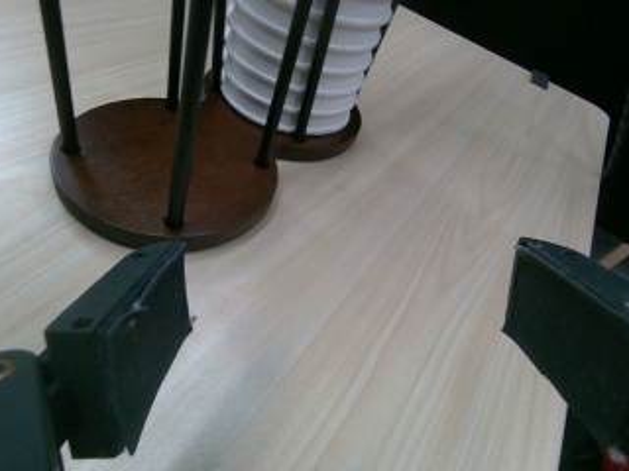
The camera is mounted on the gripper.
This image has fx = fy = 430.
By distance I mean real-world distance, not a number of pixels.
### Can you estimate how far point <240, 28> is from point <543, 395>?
Approximately 9.3 inches

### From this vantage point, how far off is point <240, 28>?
Approximately 8.9 inches

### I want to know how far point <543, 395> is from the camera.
Approximately 7.6 inches

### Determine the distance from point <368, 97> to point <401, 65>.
Approximately 3.7 inches

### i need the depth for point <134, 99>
Approximately 9.3 inches

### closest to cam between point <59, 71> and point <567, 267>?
Point <567, 267>

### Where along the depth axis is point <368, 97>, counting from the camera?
Approximately 13.8 inches

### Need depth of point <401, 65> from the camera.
Approximately 16.4 inches

